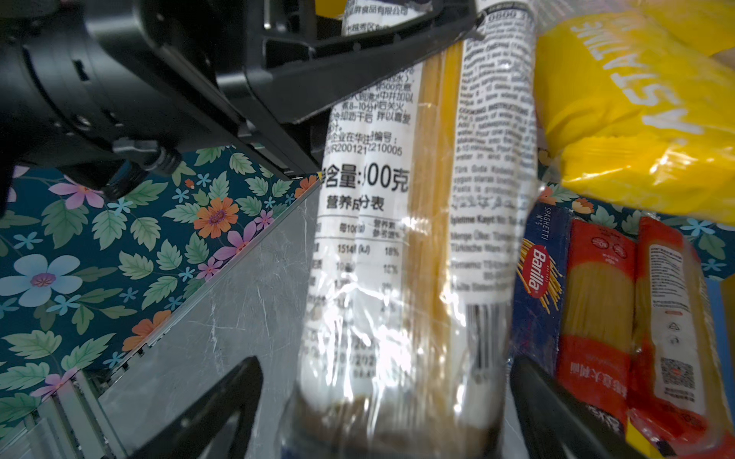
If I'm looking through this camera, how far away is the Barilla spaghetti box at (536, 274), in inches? It's roughly 13 inches from the lens.
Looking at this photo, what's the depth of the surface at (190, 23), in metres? 0.07 metres.
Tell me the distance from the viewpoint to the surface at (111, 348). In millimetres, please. 532 millimetres.
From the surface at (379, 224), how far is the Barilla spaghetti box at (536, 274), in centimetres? Roughly 33 centimetres in a straight line.
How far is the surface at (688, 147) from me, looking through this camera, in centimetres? Maybe 9 centimetres.
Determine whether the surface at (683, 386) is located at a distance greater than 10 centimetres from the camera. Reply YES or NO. YES
